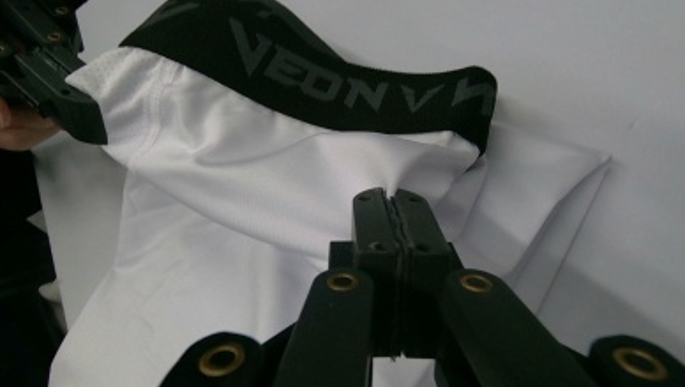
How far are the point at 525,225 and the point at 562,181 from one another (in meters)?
0.02

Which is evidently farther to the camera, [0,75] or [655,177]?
[0,75]

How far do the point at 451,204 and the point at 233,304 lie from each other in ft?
0.35

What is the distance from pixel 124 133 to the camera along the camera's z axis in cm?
15.0

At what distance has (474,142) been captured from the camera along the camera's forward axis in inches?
5.31

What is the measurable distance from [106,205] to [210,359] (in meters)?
0.25

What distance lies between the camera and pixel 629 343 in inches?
2.20

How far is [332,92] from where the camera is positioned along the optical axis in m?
0.15

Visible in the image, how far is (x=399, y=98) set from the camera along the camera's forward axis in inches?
5.52

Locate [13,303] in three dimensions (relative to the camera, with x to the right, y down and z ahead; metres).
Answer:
(-0.337, 0.112, 0.394)

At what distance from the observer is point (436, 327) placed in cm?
7.6

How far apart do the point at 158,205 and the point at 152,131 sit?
0.304 feet

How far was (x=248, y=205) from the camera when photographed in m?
0.14

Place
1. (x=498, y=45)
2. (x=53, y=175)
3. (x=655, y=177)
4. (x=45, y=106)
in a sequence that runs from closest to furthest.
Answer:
(x=655, y=177) → (x=45, y=106) → (x=498, y=45) → (x=53, y=175)

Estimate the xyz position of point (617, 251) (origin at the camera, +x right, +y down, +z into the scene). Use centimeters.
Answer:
(9.0, 1.9, 12.3)

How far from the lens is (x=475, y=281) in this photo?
7.1 cm

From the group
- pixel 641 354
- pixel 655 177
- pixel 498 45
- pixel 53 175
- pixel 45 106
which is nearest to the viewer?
pixel 641 354

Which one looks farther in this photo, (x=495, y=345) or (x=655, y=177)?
(x=655, y=177)

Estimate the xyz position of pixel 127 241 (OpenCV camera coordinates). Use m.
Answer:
(-0.127, 0.028, 0.228)

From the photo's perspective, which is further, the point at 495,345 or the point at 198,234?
the point at 198,234

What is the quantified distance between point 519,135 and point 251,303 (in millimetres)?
137

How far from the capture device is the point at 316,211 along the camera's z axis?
128 millimetres
